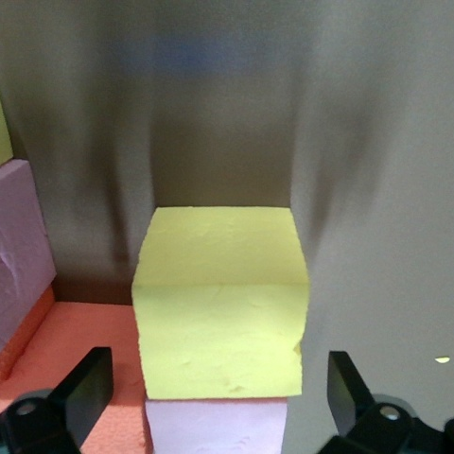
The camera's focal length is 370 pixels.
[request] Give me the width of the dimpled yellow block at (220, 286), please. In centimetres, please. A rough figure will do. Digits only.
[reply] 6
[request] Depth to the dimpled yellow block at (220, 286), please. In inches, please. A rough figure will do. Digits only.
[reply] 5
